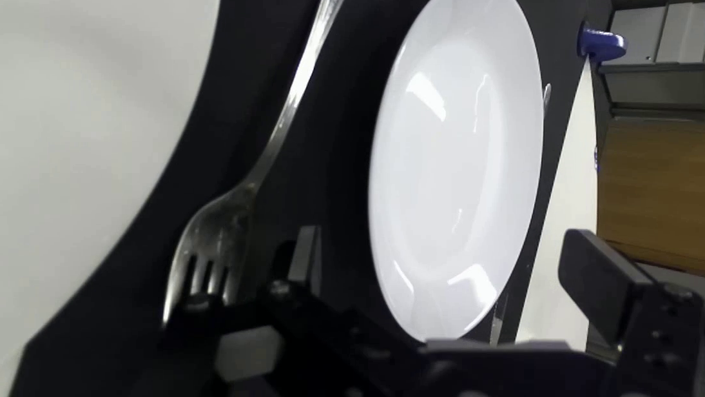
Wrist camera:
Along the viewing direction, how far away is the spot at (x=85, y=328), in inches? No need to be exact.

~5 in.

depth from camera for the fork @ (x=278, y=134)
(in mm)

~152 mm.

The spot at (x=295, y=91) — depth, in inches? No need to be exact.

~6 in.

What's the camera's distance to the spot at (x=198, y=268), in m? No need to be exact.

~0.14 m.

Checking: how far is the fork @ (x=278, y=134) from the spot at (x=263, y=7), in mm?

~41 mm.

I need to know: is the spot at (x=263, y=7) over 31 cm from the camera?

No.

